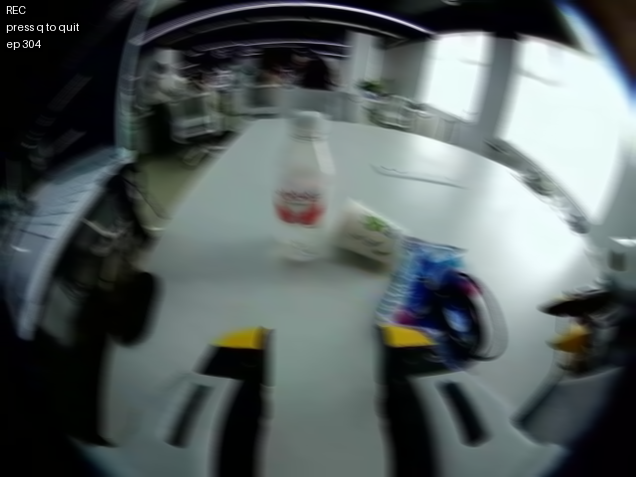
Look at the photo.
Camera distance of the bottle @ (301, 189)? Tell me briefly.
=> Maybe 7.7 inches.
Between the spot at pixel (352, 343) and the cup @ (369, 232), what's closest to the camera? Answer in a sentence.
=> The spot at pixel (352, 343) is in front.
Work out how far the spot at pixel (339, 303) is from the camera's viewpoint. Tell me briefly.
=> Roughly 8.9 inches.
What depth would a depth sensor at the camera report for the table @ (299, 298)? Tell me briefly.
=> 8.9 inches or so.
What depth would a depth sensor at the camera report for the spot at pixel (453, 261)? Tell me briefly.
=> Around 9.1 inches.
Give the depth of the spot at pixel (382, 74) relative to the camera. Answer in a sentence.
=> I'd say 163.0 inches.
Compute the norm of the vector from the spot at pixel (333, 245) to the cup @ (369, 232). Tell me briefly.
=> Looks like 2.5 inches.
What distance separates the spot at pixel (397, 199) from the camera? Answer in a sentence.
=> That's 16.2 inches.
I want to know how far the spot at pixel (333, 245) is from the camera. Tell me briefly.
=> Somewhere near 11.5 inches.
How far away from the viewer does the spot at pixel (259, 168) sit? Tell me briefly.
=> Looks like 17.9 inches.
